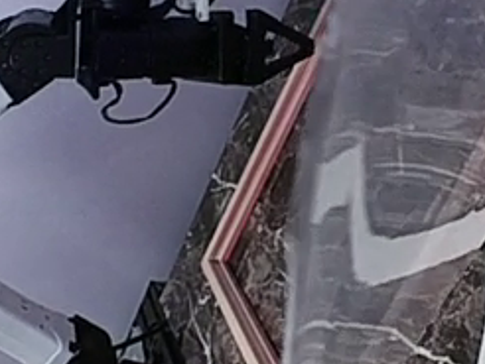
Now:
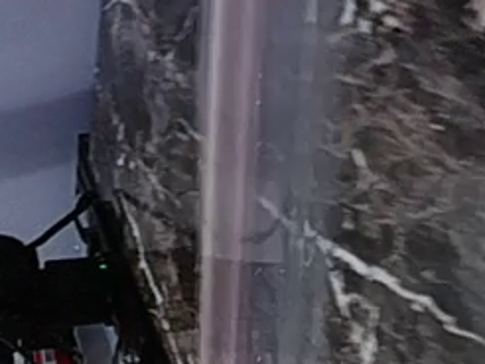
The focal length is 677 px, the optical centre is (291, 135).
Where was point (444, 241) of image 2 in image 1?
[461, 327]
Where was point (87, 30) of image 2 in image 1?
[186, 203]
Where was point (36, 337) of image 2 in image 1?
out of view
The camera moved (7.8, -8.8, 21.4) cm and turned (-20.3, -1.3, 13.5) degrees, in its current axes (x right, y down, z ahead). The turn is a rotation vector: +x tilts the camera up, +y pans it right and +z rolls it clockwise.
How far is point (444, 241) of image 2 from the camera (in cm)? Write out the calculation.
Same point in image 1: (461, 327)
Lens distortion: too large to triangulate
Depth by eye ≈ 20.8 cm
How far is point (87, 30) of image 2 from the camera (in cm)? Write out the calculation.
Same point in image 1: (186, 203)
Lens distortion: too large to triangulate
Depth by eye ≈ 67.6 cm
